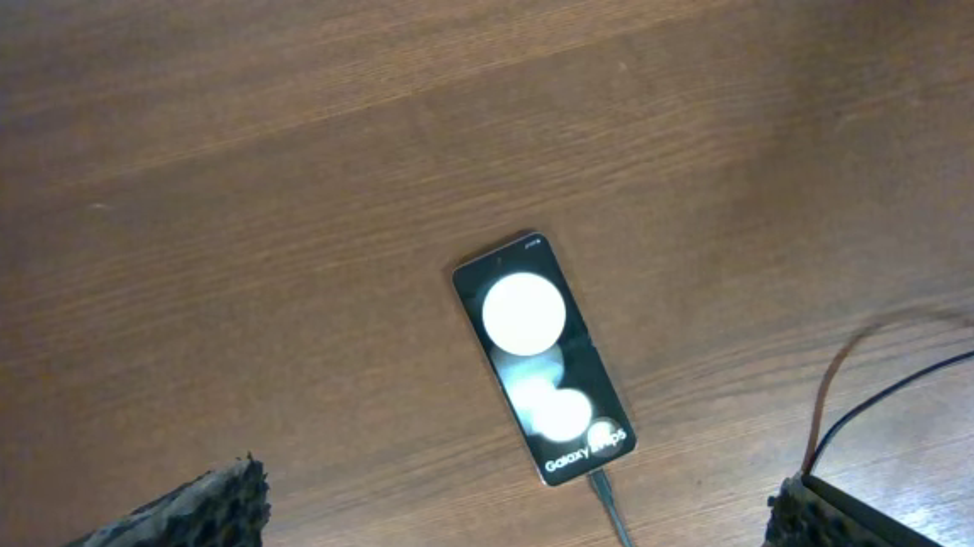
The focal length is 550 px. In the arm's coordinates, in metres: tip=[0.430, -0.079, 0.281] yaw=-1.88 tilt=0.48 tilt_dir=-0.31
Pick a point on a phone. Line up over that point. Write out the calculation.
Phone: at (544, 358)
Where the gripper would land: (528, 366)
Offset right in the picture ≈ 0.011 m
Offset up in the picture ≈ 0.006 m
Picture right, in the arm's axes = (cos(yaw), sin(yaw)) = (cos(-1.88), sin(-1.88)) = (-0.304, -0.953)
Picture up, in the arm's axes = (-sin(yaw), cos(yaw)) = (0.953, -0.304)
Move = offset right * picture right + offset up * picture up = 0.011 * (-0.304, -0.953) + 0.006 * (0.953, -0.304) = (0.002, -0.012) m
Goal = tip + move = (0.430, -0.079) + (0.002, -0.012) = (0.432, -0.091) m
Distance to move = sqrt(0.002^2 + (-0.012)^2) = 0.012 m
Lined up to begin with (within 0.02 m)? 0.012 < 0.02, so yes
